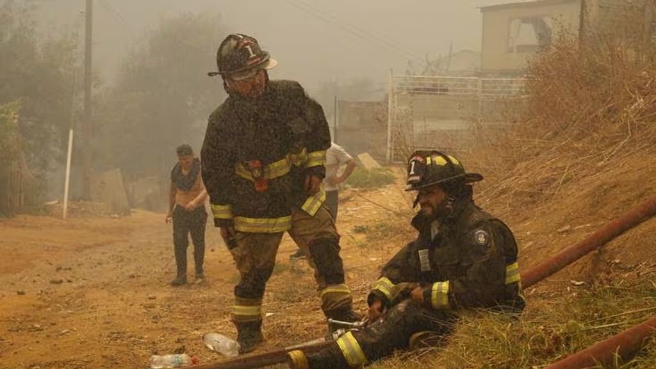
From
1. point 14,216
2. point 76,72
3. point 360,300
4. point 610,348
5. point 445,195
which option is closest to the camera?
point 610,348

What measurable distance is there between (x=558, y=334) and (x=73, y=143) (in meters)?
29.0

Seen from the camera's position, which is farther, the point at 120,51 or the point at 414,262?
the point at 120,51

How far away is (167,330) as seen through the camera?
7148mm

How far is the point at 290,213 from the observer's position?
568 cm

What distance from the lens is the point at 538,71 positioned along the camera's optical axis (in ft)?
37.5

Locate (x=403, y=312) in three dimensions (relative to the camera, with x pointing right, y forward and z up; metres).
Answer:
(0.40, 4.52, -0.67)

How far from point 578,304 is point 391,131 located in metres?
11.6

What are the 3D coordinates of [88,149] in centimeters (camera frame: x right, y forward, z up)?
(-773, 2803, 113)

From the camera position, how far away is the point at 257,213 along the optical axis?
5.61 m

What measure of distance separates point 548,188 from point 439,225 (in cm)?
484

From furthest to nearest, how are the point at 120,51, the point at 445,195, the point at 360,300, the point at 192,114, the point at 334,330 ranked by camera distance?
the point at 120,51
the point at 192,114
the point at 360,300
the point at 334,330
the point at 445,195

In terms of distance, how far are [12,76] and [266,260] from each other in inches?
1030

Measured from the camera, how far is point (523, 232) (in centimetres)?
802

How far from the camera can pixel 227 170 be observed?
221 inches

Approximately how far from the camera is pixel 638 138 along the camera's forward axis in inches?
334

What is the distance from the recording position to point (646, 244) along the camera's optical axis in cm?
571

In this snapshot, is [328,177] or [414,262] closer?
[414,262]

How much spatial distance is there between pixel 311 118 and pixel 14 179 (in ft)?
54.1

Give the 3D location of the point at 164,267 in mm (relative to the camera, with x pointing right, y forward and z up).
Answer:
(-2363, 12523, -1198)

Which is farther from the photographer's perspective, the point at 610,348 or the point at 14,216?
the point at 14,216

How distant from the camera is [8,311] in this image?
8336 mm

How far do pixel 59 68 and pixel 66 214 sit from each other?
1009 centimetres
